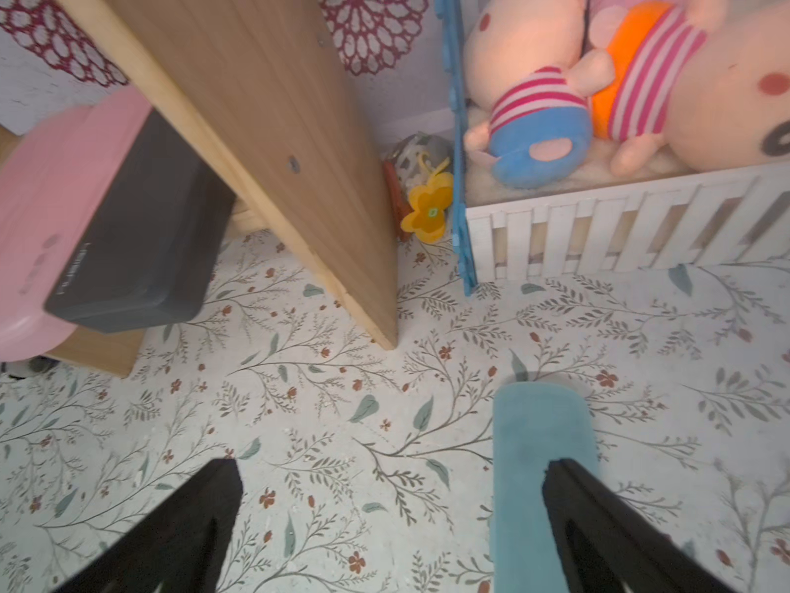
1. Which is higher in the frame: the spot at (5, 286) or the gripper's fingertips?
the spot at (5, 286)
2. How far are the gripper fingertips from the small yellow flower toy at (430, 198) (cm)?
30.7
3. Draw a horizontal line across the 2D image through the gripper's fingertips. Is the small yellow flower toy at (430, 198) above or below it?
above
